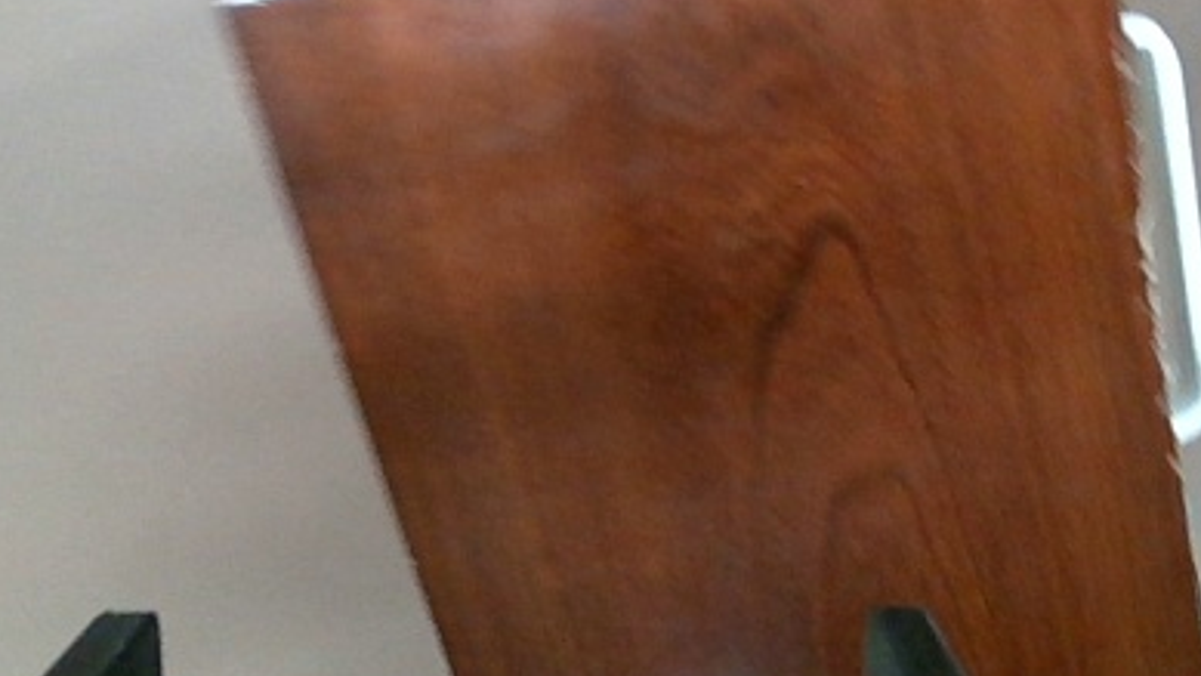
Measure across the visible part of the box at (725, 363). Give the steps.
Physical span ≈ 24.9 cm
Edges: (382, 462), (1136, 246)
Span in pixels = √((1136 − 382)² + (462 − 246)²) = 784 px
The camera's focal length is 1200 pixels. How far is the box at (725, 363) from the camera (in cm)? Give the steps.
Depth = focal length × physical span ÷ span in pixels = 1200 × 24.9 ÷ 784 = 38.1 cm
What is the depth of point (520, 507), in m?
0.39
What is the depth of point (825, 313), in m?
0.38
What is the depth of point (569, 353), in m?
0.38
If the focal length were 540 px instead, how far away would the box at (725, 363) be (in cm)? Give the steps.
Depth = focal length × physical span ÷ span in pixels = 540 × 24.9 ÷ 784 = 17.2 cm
